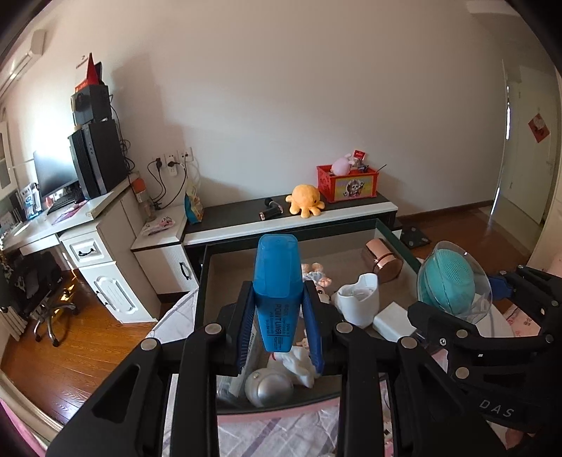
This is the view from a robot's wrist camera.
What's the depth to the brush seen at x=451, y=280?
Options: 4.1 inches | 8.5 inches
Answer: 4.1 inches
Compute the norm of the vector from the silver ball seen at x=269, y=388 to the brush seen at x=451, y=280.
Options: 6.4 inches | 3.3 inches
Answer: 6.4 inches
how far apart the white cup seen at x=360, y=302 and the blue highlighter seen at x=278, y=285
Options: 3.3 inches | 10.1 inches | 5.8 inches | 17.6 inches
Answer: 5.8 inches
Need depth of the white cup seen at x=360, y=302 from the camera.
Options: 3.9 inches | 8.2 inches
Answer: 8.2 inches
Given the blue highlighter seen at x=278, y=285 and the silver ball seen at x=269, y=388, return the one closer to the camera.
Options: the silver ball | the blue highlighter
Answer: the blue highlighter
